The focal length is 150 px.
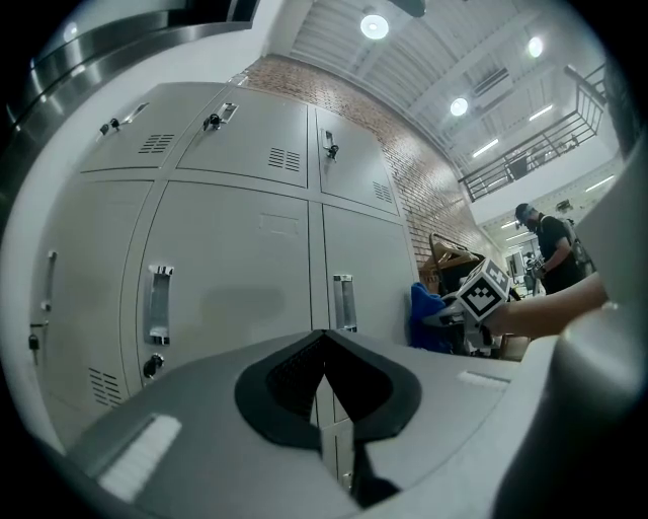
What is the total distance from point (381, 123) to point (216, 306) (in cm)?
367.9

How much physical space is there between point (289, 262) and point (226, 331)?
138 mm

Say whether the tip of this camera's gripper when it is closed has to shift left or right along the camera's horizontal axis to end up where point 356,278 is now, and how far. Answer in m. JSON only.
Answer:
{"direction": "right", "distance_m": 0.055}

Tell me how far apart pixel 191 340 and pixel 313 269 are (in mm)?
211

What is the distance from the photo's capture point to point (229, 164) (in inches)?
9.39

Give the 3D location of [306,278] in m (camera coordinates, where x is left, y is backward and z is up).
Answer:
(0.030, -0.247, -0.033)

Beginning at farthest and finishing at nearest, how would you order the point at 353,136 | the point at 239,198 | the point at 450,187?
the point at 450,187 > the point at 353,136 > the point at 239,198

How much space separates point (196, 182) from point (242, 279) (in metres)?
0.191

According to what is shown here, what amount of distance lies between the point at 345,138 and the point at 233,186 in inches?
16.64

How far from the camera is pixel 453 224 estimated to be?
7.346ft

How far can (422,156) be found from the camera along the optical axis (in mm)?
2663

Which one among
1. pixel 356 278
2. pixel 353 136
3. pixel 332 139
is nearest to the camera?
pixel 356 278

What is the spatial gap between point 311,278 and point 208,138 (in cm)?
37.2

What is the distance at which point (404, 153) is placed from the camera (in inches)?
86.96

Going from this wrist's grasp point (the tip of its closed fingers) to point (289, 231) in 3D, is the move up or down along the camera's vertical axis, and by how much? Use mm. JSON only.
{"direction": "up", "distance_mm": 99}

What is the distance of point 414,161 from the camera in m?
2.292

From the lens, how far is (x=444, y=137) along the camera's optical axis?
3.291 meters

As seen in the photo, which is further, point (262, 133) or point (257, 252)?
point (262, 133)

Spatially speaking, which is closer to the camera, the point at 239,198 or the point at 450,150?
the point at 239,198

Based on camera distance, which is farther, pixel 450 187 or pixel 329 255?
pixel 450 187

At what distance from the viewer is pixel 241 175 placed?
0.245 metres

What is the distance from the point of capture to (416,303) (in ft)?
1.012

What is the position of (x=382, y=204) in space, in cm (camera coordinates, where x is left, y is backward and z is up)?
(-16.3, -40.4, 15.3)

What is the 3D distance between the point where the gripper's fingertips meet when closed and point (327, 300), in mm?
144

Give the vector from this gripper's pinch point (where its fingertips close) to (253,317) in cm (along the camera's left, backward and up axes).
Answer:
(10.8, -8.7, -3.1)

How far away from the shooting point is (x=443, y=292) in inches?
30.67

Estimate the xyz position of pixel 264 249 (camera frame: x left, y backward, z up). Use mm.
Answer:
(94, -230, 13)
